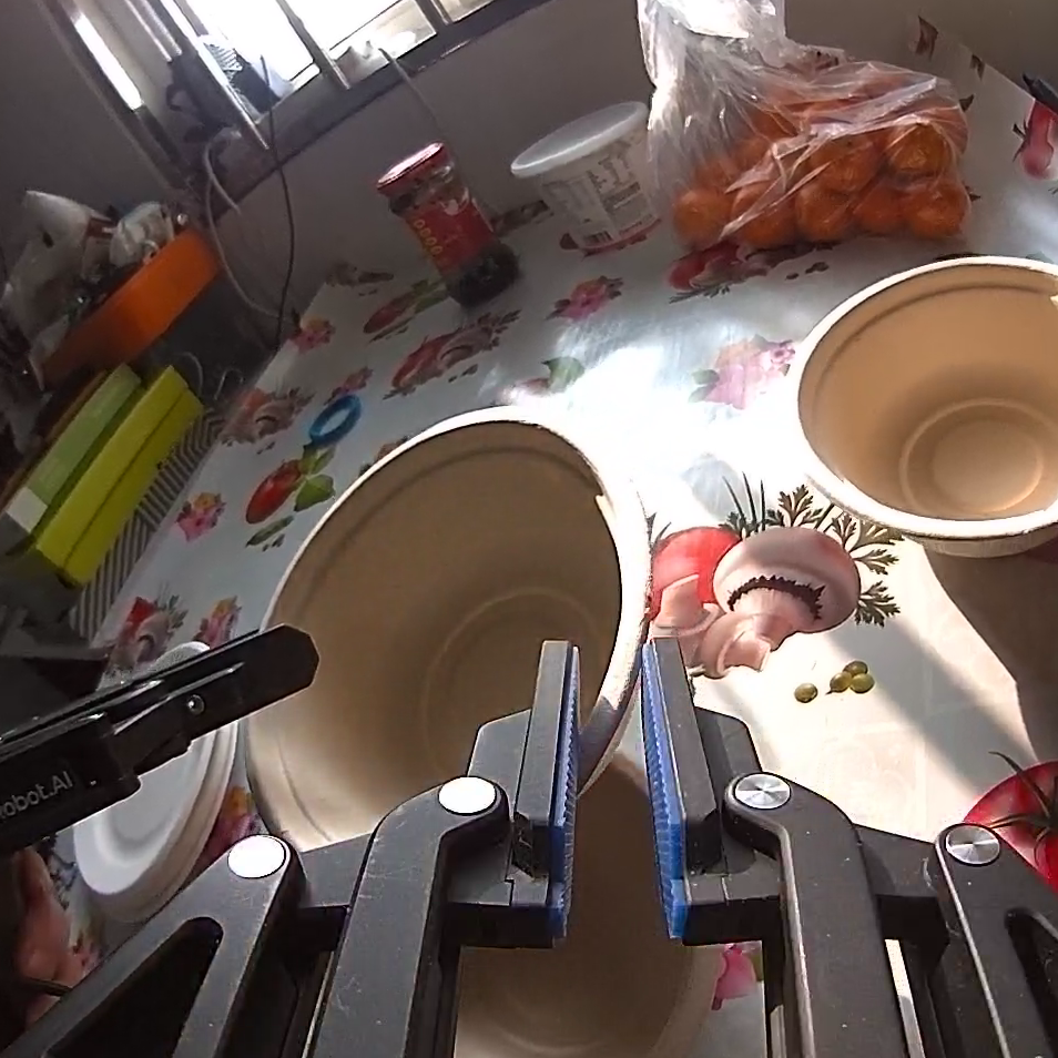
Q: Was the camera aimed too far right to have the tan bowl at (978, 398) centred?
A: no
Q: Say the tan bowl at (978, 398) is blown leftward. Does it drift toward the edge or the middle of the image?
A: the middle
